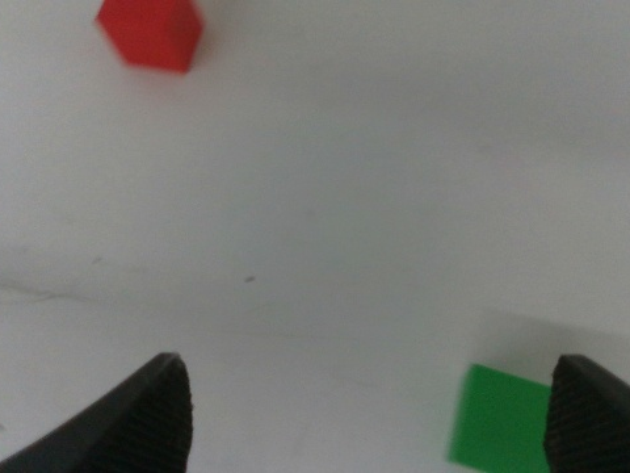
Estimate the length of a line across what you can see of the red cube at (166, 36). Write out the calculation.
Real size: about 6.5 cm
Opposite edges: (109, 36), (198, 36)
Apparent size = 198 - 109 = 89 px
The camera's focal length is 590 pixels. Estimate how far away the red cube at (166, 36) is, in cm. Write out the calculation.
Distance from the camera = focal length * real size / apparent size = 590 * 6.5 / 89 = 43.1 cm
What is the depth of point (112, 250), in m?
0.408
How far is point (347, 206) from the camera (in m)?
0.406
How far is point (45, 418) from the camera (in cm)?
36.7
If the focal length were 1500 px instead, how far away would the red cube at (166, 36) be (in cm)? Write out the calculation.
Distance from the camera = focal length * real size / apparent size = 1500 * 6.5 / 89 = 109.6 cm
